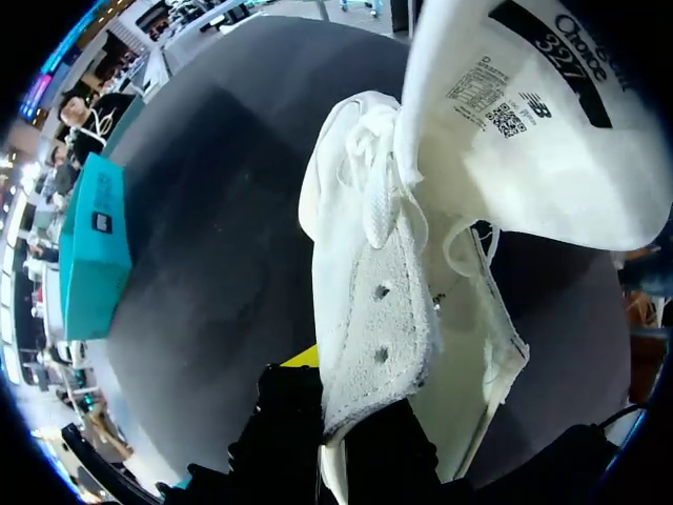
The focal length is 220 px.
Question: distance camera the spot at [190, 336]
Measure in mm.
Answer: approx. 243 mm

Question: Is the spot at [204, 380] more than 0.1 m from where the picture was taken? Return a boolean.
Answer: true

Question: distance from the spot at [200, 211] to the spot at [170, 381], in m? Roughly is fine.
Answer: approx. 0.28 m

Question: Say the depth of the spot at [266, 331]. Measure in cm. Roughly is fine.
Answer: approx. 22 cm

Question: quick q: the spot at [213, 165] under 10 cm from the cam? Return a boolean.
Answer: false

